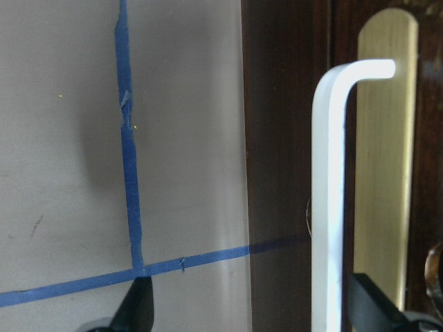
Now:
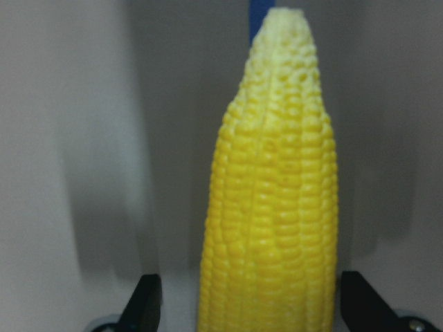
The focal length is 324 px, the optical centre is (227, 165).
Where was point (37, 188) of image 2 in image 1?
out of view
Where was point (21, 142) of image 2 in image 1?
out of view
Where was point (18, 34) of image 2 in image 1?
out of view
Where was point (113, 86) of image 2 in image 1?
out of view
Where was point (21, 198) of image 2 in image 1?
out of view
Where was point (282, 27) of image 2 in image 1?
out of view
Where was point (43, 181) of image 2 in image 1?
out of view
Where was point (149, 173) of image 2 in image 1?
out of view
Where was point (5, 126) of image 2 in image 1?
out of view
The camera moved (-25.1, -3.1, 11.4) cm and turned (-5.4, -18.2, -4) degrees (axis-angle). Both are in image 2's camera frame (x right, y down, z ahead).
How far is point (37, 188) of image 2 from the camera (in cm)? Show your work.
Match in image 1: out of view, so can't triangulate
Depth by eye ≈ 14.3 cm
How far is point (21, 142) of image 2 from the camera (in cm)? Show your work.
Match in image 1: out of view, so can't triangulate
Depth by eye ≈ 13.6 cm
